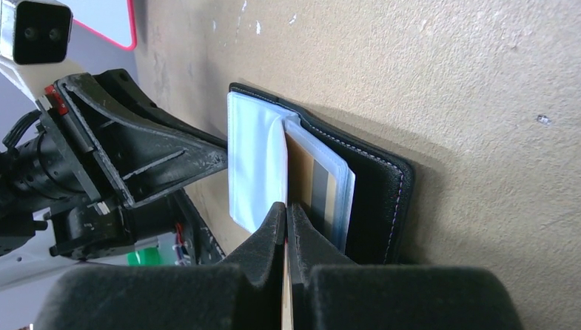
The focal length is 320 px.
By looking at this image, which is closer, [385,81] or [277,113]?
[385,81]

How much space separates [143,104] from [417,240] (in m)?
0.220

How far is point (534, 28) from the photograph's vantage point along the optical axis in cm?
7.8

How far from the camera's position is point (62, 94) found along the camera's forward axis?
21.2 cm

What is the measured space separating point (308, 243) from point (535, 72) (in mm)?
73

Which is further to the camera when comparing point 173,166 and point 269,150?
point 173,166

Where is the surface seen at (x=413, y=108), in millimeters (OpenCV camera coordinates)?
(42, -19, 111)

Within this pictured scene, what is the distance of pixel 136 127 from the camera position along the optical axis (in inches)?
8.74

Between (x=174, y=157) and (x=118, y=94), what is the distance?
2.76 inches

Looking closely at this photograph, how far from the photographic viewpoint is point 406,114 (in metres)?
0.114

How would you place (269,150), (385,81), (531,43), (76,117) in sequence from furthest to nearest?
(76,117)
(269,150)
(385,81)
(531,43)

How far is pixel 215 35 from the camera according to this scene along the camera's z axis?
0.246 meters

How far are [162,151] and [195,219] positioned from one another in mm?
195

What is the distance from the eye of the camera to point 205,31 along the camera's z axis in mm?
262

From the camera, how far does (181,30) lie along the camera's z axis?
0.316 meters

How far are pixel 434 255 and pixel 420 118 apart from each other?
0.162 ft

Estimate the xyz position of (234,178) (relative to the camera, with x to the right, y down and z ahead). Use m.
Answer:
(-0.039, 0.009, 0.223)

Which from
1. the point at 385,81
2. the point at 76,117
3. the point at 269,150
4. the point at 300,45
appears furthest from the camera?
the point at 76,117

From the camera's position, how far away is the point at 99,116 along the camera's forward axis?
22.5 centimetres

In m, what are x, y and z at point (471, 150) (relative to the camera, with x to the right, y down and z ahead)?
(0.054, -0.004, 0.096)

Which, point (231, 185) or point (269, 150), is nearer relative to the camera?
point (269, 150)

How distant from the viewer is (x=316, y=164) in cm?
14.1

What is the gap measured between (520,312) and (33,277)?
1.671 feet
